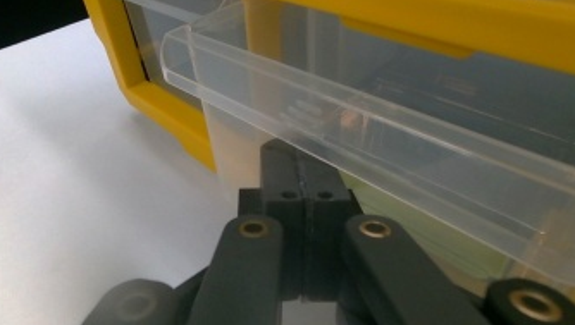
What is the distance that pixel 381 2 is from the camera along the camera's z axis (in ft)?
0.33

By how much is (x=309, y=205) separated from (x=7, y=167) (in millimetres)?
235

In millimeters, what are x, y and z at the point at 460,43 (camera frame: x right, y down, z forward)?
(42, -29, 93)

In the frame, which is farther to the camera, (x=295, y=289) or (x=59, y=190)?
(x=59, y=190)

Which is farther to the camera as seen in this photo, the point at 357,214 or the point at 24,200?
the point at 24,200

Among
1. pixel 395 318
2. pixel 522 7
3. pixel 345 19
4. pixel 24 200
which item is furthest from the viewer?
pixel 24 200

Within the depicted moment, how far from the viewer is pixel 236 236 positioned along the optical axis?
0.07 m

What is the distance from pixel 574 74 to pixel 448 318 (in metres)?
0.06

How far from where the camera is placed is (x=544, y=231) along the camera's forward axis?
0.208 ft

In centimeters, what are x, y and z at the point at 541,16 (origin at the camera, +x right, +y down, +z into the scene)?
(5.2, -3.0, 8.0)

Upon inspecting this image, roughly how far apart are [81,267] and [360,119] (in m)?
0.16

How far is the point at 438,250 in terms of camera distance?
98 millimetres

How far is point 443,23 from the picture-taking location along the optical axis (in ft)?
0.30

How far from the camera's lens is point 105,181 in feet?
0.70

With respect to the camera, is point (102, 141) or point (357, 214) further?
point (102, 141)

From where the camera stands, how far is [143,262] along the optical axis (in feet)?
0.57

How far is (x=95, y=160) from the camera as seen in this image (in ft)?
0.75

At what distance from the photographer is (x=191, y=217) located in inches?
7.62

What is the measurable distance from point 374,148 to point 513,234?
2.8cm

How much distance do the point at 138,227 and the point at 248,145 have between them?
0.10 meters

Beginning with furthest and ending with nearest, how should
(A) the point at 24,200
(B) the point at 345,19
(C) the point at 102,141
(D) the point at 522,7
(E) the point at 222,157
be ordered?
(C) the point at 102,141 → (A) the point at 24,200 → (E) the point at 222,157 → (B) the point at 345,19 → (D) the point at 522,7

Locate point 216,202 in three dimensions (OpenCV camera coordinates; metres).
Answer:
(-0.039, 0.021, 0.200)

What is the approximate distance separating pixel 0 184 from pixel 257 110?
0.677ft
